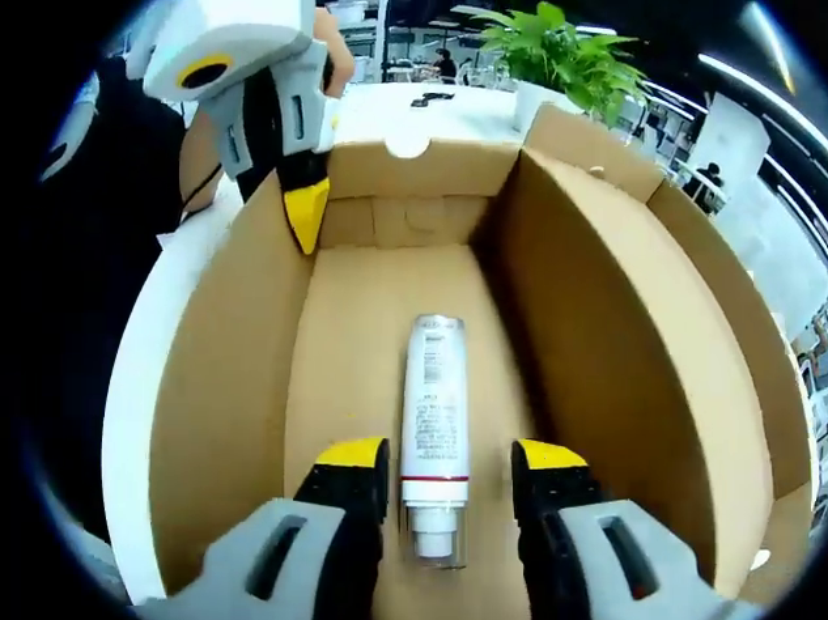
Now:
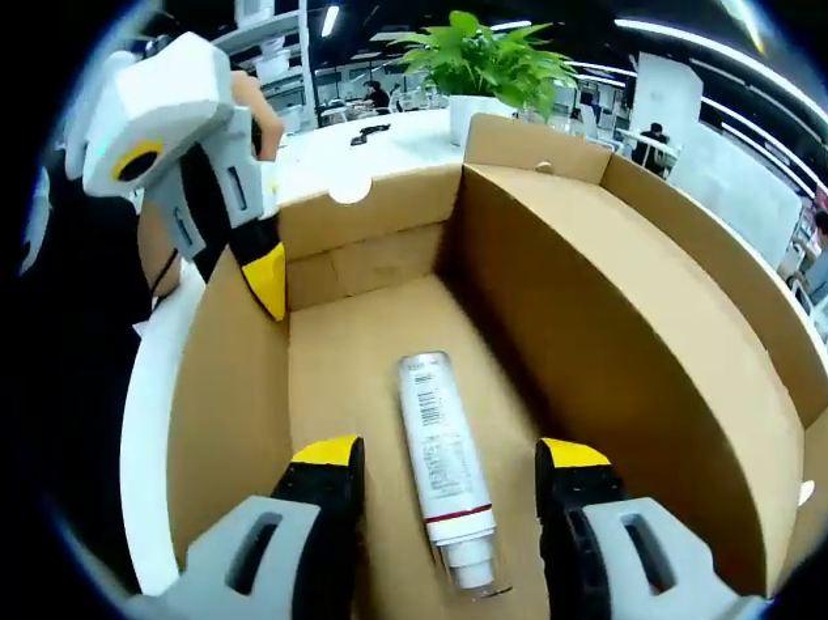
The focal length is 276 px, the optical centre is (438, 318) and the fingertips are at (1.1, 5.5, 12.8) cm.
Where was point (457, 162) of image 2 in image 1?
[515, 144]
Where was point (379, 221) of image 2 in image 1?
[428, 182]
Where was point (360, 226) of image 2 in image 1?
[407, 182]
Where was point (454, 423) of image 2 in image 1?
[453, 387]
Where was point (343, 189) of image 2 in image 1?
[398, 143]
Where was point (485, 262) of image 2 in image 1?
[520, 245]
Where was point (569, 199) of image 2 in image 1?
[615, 208]
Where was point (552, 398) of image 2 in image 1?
[551, 385]
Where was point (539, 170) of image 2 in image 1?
[592, 173]
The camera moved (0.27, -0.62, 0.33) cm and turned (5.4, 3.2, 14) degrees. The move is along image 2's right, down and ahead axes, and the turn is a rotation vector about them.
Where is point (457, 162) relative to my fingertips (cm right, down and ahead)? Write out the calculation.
Same point in image 1: (515, 144)
Lens distortion: too large to triangulate
Depth by eye ~ 16.8 cm
Right of the camera ~ 1.3 cm
Down from the camera ~ -10.7 cm
From the fingertips = (right, down, depth) - fingertips = (1.3, -10.7, 16.8) - (1.1, 5.5, 12.8) = (0.2, -16.2, 4.0) cm
Is that point where the fingertips would close? no
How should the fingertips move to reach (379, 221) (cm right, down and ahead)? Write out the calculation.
Same point in image 1: (428, 182)
Lens distortion: small
Corrected for the turn = (428, 182) rotated by (-5.4, -3.2, -14) degrees = (385, 220)
Parallax in x = 385 - 379 = 6 px, too small to triangulate
Depth by eye ~ 17.4 cm
Right of the camera ~ -3.9 cm
Down from the camera ~ -6.5 cm
From the fingertips = (right, down, depth) - fingertips = (-3.9, -6.5, 17.4) - (1.1, 5.5, 12.8) = (-5.0, -12.0, 4.6) cm
Is that point where the fingertips would close? no
